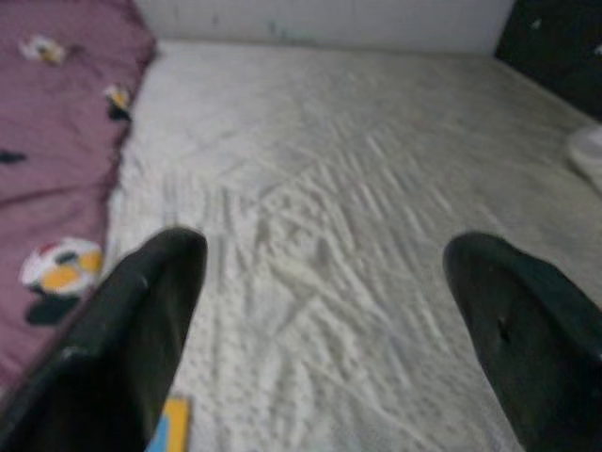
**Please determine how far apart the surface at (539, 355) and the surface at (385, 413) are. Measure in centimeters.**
Close to 37.2 cm.

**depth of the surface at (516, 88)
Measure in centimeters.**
Roughly 119.7 cm.

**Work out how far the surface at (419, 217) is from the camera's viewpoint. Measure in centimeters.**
It's roughly 64.7 cm from the lens.

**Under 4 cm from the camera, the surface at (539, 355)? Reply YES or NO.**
NO

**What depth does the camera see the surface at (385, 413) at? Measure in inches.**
Somewhere near 15.5 in.

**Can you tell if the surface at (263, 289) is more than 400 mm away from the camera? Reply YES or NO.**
YES

